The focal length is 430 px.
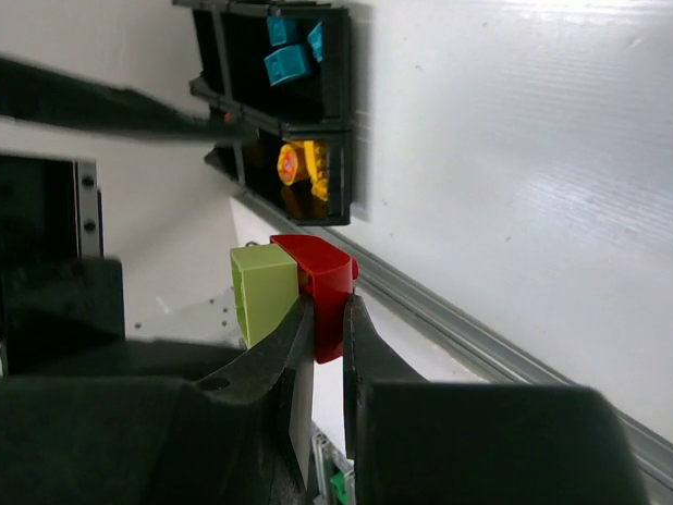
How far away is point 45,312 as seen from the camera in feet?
0.577

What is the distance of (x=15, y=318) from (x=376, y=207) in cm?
40.4

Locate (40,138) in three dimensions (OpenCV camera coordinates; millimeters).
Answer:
(-443, -171, 645)

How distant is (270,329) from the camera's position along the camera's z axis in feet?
0.499

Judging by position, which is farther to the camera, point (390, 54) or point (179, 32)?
point (179, 32)

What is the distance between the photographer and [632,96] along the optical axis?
0.265 meters

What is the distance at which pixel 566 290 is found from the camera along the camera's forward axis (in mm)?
354

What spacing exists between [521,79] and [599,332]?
0.699ft

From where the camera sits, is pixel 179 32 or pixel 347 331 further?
pixel 179 32

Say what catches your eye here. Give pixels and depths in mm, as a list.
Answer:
- lime green brick [262,291]: 147 mm
- red brick [322,285]: 139 mm

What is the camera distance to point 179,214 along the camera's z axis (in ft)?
2.737

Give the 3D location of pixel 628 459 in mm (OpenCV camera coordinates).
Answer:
(22, 16, 32)

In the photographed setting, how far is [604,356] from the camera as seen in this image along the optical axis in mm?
348

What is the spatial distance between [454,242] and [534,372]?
5.98 inches

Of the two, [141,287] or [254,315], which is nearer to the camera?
[254,315]

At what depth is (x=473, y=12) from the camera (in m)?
0.330

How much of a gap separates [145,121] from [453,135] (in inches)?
12.04

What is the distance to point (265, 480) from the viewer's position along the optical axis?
58 millimetres
